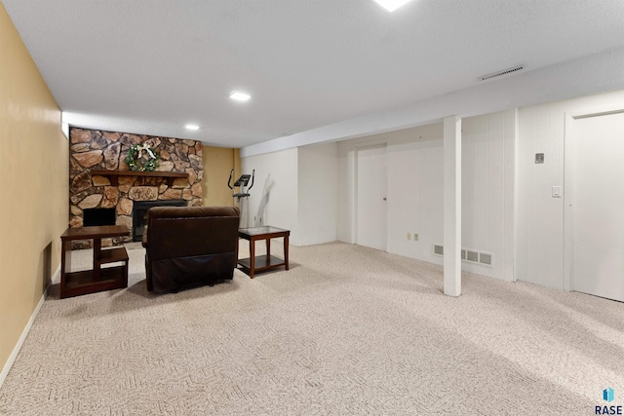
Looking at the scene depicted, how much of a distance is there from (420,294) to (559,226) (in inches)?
67.5

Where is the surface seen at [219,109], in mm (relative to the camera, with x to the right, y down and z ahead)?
(-1185, -1267, 3736)

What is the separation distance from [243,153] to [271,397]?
626 cm

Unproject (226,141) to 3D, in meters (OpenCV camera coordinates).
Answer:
(-1.83, -1.43, 6.25)

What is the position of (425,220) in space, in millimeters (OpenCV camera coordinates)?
(1705, 190, 4359)

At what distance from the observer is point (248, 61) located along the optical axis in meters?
2.32

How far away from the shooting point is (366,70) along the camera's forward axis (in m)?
2.46

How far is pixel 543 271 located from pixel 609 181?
1110mm

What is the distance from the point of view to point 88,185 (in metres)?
5.14

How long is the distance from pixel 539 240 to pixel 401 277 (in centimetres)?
159

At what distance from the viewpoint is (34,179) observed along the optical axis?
8.02 ft

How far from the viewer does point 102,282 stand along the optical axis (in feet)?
9.98

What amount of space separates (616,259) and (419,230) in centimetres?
209

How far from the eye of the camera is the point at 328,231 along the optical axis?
595 cm

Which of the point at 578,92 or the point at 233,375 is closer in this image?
the point at 233,375

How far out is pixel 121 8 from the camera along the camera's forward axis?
1647 mm

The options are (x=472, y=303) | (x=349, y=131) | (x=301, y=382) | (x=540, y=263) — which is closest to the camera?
(x=301, y=382)

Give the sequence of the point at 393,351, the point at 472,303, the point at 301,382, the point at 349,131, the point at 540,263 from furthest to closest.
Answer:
the point at 349,131 → the point at 540,263 → the point at 472,303 → the point at 393,351 → the point at 301,382

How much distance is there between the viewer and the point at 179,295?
296 cm

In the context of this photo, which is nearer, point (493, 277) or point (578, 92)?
point (578, 92)

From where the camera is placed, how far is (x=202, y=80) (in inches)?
107

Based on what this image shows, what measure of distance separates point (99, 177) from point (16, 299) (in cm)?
399
